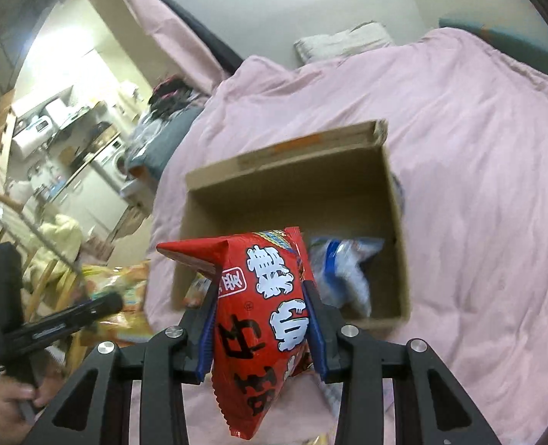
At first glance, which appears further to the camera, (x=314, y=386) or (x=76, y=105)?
(x=76, y=105)

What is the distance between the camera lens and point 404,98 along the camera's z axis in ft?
1.650

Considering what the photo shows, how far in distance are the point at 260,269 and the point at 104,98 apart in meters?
3.416

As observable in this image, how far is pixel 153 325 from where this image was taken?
358 millimetres

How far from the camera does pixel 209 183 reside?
32.2 centimetres

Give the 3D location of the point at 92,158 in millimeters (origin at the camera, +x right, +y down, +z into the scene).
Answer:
(-2099, -766, 2077)

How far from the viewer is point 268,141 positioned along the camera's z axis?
2.152ft

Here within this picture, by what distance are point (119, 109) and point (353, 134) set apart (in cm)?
317.1

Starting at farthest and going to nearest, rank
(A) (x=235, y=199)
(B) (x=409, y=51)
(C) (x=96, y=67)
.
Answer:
(C) (x=96, y=67)
(B) (x=409, y=51)
(A) (x=235, y=199)

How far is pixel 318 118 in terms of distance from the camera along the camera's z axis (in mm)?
648

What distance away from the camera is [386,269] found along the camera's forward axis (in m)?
0.268

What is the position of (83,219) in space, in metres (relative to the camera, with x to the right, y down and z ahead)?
(-2.006, -0.042, 1.903)

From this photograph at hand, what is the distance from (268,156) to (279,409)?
427 millimetres

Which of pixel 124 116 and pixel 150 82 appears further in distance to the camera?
pixel 124 116

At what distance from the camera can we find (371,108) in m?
0.540

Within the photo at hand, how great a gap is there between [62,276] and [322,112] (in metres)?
2.151

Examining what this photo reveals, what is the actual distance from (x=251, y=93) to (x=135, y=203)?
77.2 centimetres

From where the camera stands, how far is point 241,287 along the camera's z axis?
8.9cm

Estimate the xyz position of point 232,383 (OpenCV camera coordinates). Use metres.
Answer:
(-0.018, 0.071, 0.086)

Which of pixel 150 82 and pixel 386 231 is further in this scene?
pixel 150 82

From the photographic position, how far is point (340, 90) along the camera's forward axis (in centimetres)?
72.9

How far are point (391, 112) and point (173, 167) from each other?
59.0 centimetres

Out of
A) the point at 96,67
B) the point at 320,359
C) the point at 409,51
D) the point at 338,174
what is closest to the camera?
the point at 320,359
